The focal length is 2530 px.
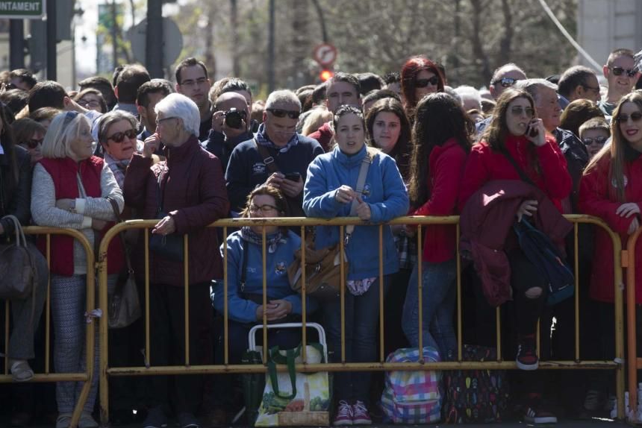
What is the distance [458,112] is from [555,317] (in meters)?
1.52

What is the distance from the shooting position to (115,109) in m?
17.6

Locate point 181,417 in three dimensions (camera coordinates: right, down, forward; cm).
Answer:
(-84, 123, 1527)

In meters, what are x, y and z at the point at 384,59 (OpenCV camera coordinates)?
(1.99, -4.89, 79.80)

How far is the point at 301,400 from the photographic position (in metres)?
15.3

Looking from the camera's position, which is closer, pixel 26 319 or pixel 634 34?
pixel 26 319

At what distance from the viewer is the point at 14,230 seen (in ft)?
48.5

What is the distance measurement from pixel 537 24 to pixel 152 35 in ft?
168

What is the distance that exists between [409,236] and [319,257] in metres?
0.75

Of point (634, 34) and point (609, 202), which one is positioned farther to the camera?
point (634, 34)

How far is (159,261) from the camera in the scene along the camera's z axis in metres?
15.3

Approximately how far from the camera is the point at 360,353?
15585mm

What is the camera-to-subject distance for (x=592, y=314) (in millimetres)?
16115

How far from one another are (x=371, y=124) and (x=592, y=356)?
2.14 meters

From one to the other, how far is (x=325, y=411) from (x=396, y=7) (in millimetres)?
63973

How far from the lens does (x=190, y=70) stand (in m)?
20.0

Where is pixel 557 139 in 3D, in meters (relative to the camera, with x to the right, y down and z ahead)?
(1.57, -0.50, 16.80)

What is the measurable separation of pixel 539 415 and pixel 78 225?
2982 mm

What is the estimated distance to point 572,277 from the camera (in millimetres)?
14960

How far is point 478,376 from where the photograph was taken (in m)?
15.4

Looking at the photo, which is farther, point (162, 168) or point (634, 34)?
point (634, 34)
